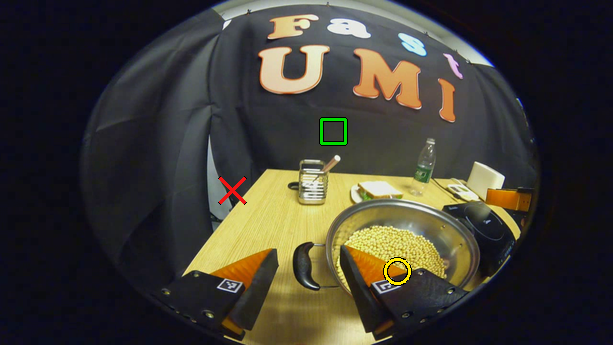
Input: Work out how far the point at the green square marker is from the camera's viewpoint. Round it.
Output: 0.62 m
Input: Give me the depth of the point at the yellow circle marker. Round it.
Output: 0.08 m
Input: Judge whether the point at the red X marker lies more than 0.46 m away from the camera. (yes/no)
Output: yes
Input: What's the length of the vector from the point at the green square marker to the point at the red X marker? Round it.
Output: 0.59 m
